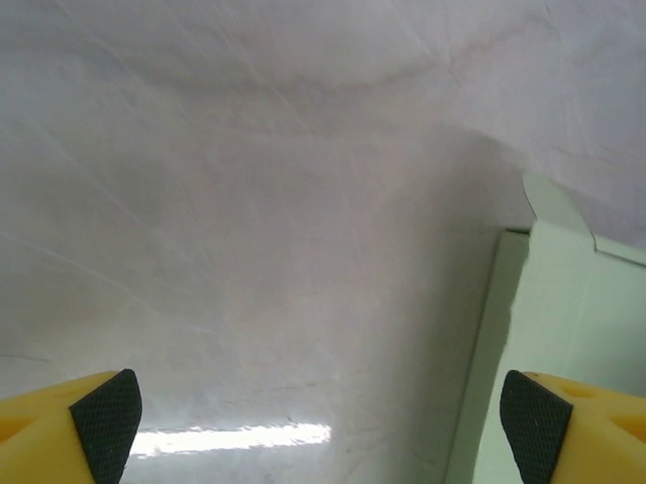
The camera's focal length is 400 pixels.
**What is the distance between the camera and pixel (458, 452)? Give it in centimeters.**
18.3 cm

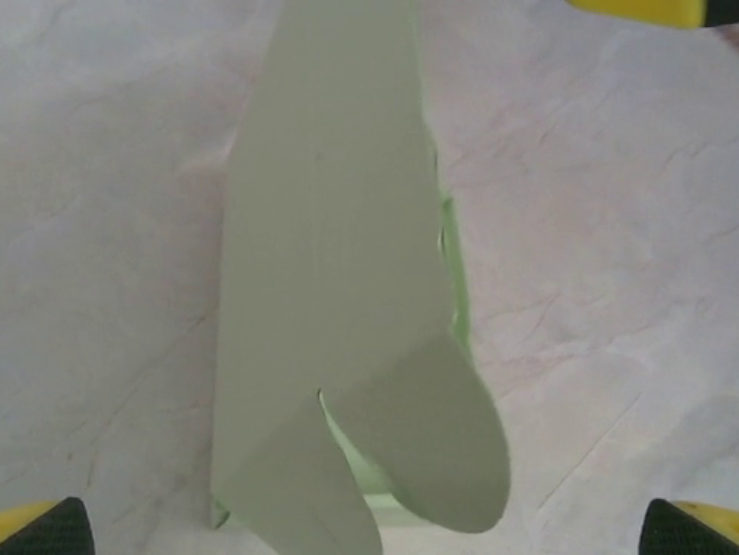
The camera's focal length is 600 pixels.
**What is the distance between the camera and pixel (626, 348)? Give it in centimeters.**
33.6 cm

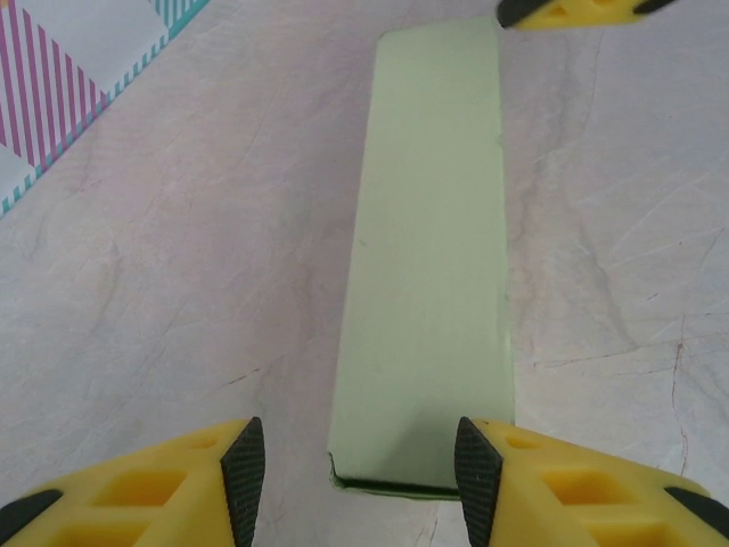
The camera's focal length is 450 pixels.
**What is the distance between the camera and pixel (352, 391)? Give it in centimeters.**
10.6 cm

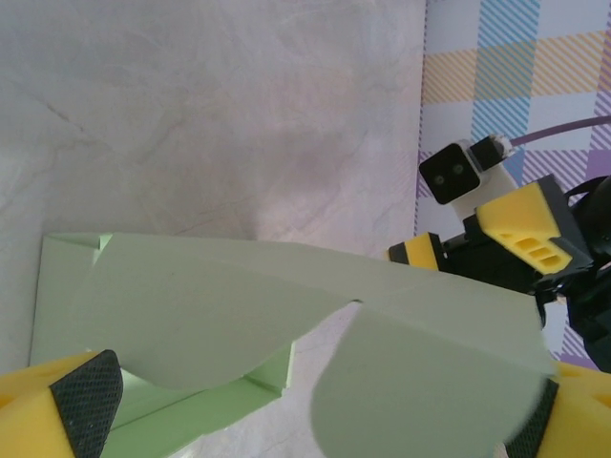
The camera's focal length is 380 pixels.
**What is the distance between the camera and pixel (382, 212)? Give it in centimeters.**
52.6 cm

